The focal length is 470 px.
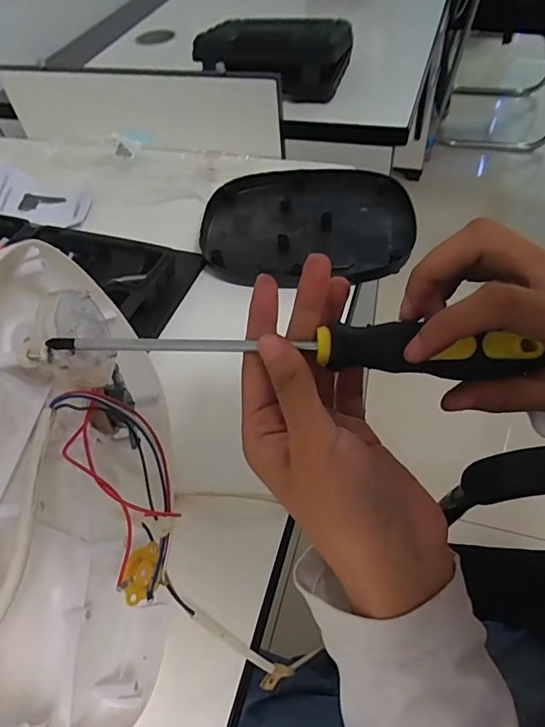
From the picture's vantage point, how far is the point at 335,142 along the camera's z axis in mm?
682

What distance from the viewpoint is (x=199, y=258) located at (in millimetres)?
489

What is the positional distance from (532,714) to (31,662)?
380 millimetres

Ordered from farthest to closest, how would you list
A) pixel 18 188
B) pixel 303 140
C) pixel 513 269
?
pixel 303 140
pixel 18 188
pixel 513 269

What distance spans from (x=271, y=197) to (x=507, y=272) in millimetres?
397

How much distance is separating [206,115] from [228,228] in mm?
191

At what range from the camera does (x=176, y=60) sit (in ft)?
3.125

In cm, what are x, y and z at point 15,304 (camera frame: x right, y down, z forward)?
(-13.3, -3.0, 24.7)

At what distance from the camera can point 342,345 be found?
210mm

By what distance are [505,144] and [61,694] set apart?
2447mm

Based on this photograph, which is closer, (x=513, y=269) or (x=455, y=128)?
(x=513, y=269)

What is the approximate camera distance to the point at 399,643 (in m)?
0.169

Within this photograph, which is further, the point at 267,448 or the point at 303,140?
the point at 303,140

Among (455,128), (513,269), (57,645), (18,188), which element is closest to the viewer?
(513,269)

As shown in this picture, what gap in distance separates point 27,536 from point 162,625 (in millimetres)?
136

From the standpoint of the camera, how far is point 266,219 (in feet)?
1.744

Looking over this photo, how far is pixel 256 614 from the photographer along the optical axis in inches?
11.04

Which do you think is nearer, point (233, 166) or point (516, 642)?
point (516, 642)

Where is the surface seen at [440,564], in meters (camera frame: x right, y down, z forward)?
(0.066, 0.079, 0.179)

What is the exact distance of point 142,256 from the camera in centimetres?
46.7

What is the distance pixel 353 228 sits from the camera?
0.517 m

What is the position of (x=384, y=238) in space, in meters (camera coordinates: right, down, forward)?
(0.120, -0.131, 0.500)
